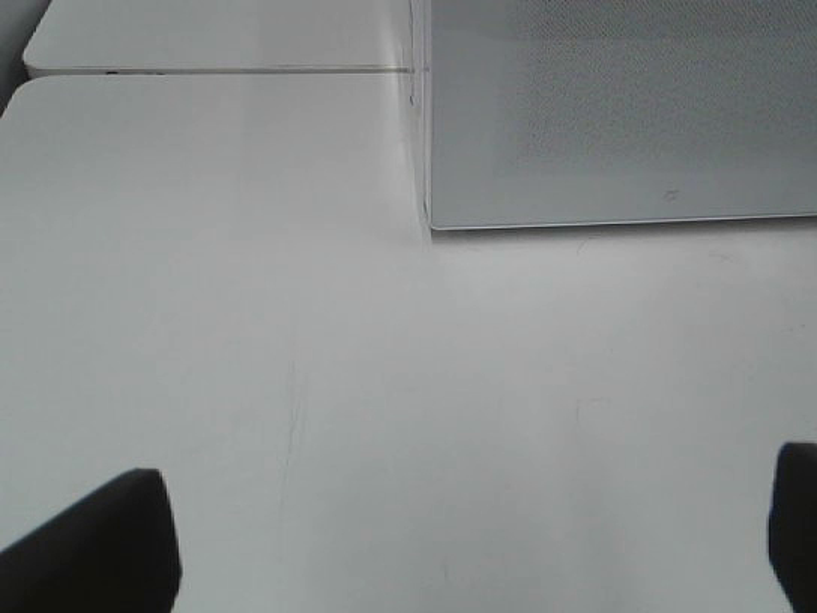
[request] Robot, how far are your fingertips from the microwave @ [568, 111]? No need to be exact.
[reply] The gap between the jaw tips and the microwave is about 39 cm.
